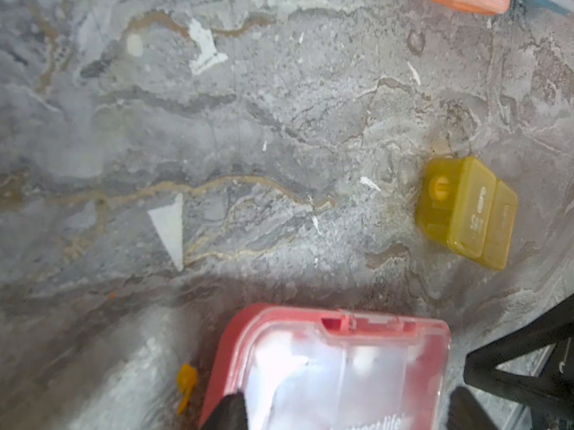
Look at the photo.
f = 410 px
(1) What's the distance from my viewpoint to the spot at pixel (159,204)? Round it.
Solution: 12 cm, roughly.
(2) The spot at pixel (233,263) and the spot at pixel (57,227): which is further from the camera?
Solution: The farther one is the spot at pixel (233,263).
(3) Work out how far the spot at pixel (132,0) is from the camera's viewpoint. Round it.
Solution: Roughly 11 cm from the viewpoint.
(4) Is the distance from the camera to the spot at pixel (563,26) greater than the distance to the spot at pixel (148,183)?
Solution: Yes
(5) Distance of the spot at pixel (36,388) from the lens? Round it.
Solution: About 11 cm from the camera.
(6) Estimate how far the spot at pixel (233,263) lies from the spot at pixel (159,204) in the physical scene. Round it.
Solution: roughly 3 cm
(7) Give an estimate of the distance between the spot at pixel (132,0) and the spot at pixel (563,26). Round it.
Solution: About 33 cm apart.
